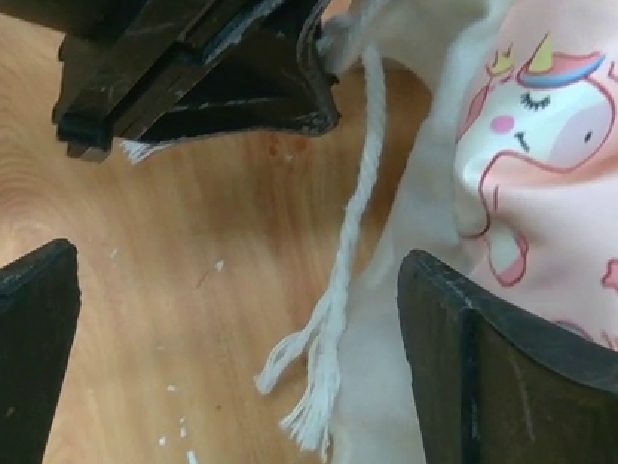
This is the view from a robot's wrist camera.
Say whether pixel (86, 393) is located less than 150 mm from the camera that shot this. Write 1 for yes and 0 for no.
0
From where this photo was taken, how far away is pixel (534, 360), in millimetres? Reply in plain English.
That's 83 mm.
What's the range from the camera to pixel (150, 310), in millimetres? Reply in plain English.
I'd estimate 236 mm.
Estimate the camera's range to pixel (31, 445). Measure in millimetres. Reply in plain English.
Close to 117 mm.
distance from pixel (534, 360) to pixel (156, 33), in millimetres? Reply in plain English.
It's about 95 mm.
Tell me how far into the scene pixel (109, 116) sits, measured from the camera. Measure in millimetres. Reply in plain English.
The depth is 167 mm.
